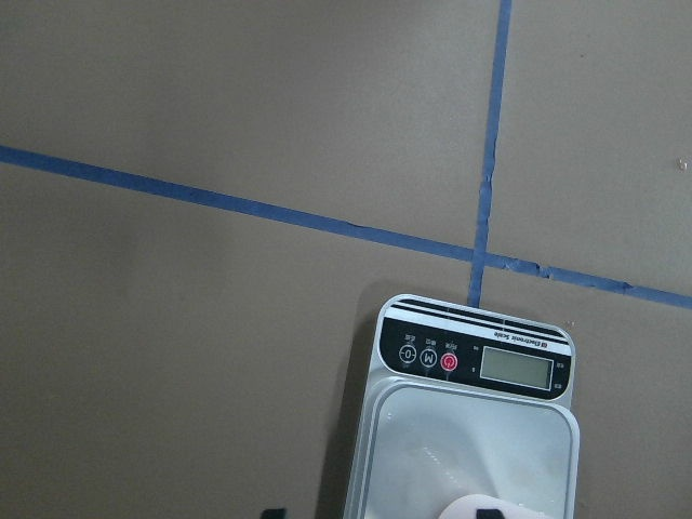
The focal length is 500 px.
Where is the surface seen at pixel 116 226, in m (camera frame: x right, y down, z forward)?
(-0.145, -0.023, 0.318)

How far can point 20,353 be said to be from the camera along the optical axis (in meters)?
0.30

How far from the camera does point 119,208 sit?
1.047 feet

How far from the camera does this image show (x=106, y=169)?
0.32 meters

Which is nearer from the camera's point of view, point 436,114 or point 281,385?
point 281,385

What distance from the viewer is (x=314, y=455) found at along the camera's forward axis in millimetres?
327

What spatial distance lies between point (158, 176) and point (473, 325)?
0.757 ft

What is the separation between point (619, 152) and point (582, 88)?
6.1cm

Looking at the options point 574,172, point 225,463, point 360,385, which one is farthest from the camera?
point 574,172

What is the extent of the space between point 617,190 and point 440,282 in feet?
0.57

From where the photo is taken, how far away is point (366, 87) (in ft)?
1.21

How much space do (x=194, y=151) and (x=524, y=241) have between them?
0.25 m

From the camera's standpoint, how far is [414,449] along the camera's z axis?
0.31m

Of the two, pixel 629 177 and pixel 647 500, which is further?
pixel 629 177

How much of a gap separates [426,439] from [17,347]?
252 millimetres

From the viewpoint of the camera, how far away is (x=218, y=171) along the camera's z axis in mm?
336

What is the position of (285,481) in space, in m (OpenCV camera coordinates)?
(-0.039, 0.140, 0.321)

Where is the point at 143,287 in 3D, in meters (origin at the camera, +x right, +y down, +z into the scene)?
(-0.128, 0.015, 0.317)

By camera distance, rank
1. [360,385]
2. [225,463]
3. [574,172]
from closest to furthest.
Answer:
1. [225,463]
2. [360,385]
3. [574,172]

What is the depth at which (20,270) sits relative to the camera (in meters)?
0.30

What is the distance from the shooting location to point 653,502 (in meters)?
0.38

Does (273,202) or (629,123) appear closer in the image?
(273,202)

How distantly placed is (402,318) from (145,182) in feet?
0.62
